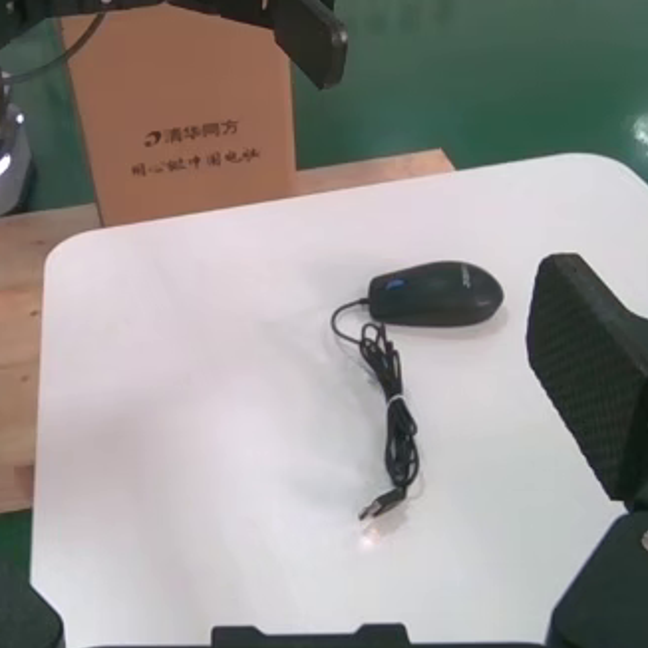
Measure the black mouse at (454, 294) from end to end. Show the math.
Real span ≈ 10.3 cm
Edge pixels: (368, 294), (503, 294)
Span in pixels = 503 - 368 = 135 px
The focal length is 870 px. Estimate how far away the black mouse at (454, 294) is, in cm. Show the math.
Depth = focal length · real span / span in pixels = 870 · 10.3 / 135 = 66.4 cm
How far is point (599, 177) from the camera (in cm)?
84.7
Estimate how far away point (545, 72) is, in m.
2.356
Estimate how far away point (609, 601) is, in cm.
7.4
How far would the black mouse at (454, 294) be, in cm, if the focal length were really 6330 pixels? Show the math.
Depth = focal length · real span / span in pixels = 6330 · 10.3 / 135 = 483.0 cm
